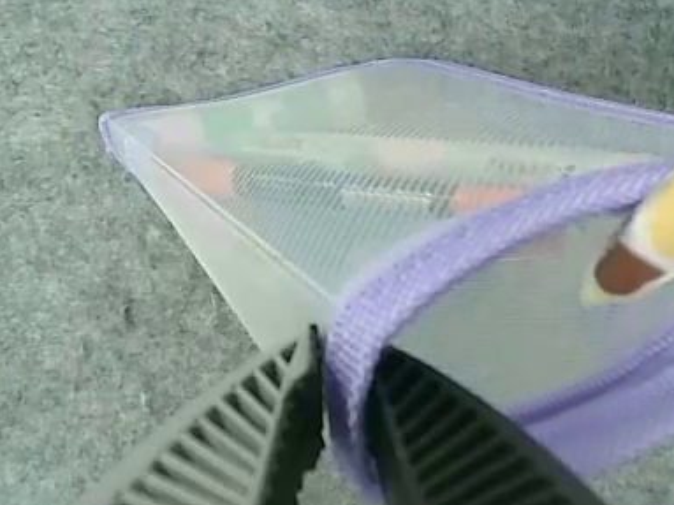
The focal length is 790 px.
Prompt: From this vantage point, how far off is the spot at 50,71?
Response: About 12.2in.

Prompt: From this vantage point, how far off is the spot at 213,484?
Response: About 3.8in.

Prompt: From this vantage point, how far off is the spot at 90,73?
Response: About 12.3in.

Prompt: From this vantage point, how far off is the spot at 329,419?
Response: About 5.0in.

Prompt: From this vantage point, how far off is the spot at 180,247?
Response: About 11.8in.

